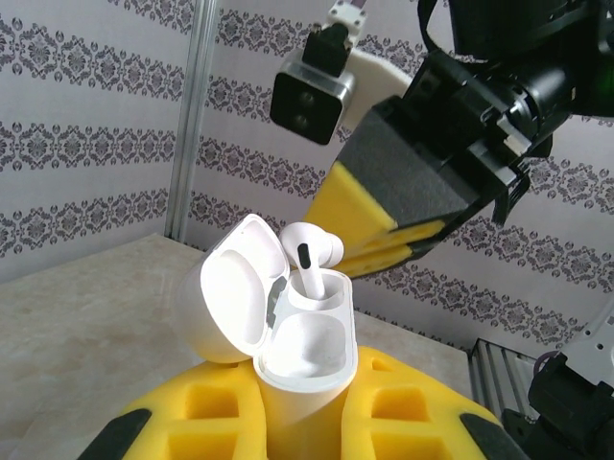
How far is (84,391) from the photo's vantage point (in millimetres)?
416

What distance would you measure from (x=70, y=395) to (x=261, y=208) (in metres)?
0.534

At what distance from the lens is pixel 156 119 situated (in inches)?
30.77

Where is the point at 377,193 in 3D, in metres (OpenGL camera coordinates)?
(0.029, 0.015, -0.145)

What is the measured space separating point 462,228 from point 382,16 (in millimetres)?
422

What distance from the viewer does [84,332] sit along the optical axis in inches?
19.91

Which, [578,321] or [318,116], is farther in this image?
[578,321]

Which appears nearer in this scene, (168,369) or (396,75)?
(396,75)

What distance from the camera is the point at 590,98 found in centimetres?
22.2

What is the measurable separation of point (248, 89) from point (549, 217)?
2.087 ft

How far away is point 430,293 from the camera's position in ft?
2.520

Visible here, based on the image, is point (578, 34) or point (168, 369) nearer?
point (578, 34)

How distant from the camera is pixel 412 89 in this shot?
0.578 feet

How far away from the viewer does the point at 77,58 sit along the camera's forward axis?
1.911ft

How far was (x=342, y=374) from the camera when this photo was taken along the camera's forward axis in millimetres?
72

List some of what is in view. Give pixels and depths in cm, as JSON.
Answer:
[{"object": "open case", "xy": [307, 356], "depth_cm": 8.3}]

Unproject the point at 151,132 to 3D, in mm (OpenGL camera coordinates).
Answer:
(-310, 208, -779)

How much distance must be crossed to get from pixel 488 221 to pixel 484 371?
268 mm
